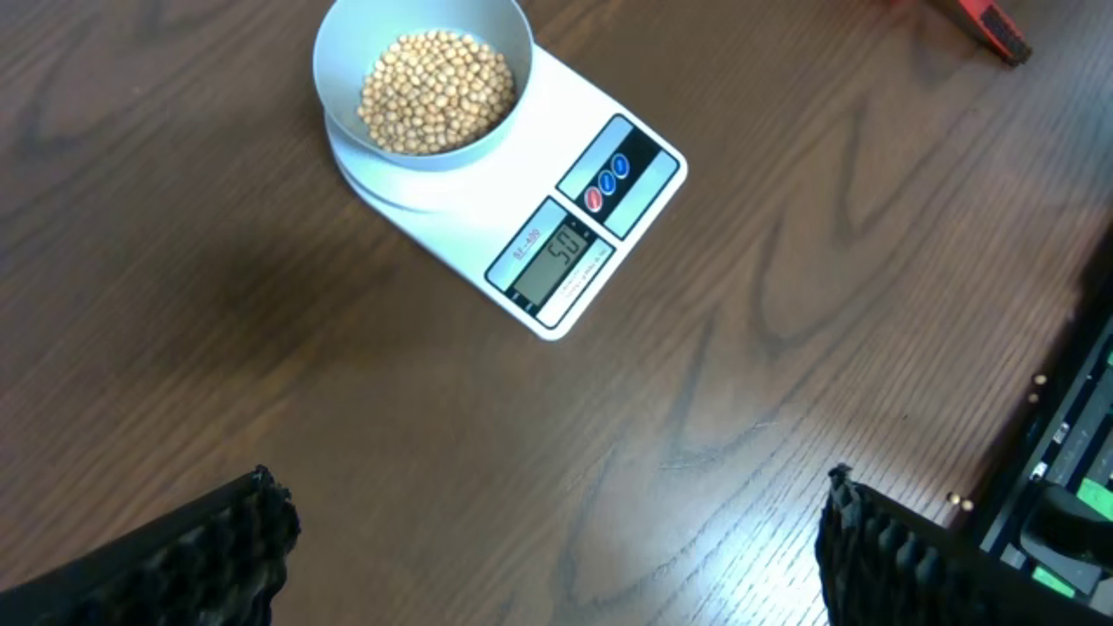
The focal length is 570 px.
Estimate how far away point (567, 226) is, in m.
0.359
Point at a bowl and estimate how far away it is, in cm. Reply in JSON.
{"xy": [350, 61], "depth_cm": 33.0}
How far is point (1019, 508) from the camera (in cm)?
34.5
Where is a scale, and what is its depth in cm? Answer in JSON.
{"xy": [531, 218], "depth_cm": 35.6}
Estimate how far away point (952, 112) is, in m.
0.406
